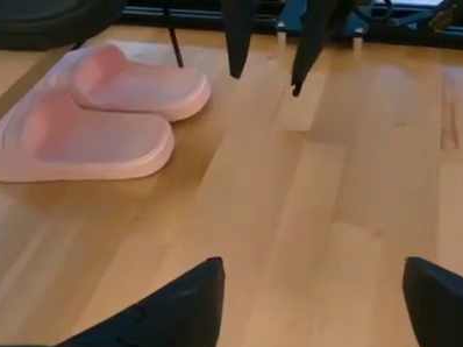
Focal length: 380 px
The pink slide near (x=55, y=141) is, relative to the gripper in this image, on the left.
The sideways direction that takes the gripper away from the black slide near (x=27, y=25) is right.
In distance from the camera, the pink slide near (x=55, y=141) compared with the black slide near (x=27, y=25) is farther.
